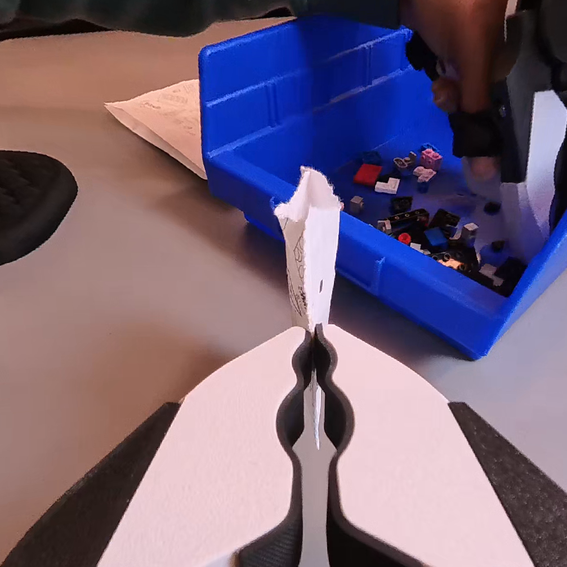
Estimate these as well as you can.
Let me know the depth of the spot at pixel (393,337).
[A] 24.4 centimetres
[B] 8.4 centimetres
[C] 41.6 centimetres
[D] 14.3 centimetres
[A]
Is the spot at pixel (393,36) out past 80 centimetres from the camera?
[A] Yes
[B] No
[B]
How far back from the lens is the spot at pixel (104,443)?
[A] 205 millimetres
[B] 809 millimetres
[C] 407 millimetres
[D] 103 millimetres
[A]
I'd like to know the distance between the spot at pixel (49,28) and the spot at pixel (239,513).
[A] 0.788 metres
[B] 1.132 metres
[A]
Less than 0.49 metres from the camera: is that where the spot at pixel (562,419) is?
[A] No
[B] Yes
[B]
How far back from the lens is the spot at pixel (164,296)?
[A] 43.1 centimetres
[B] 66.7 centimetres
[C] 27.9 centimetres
[C]
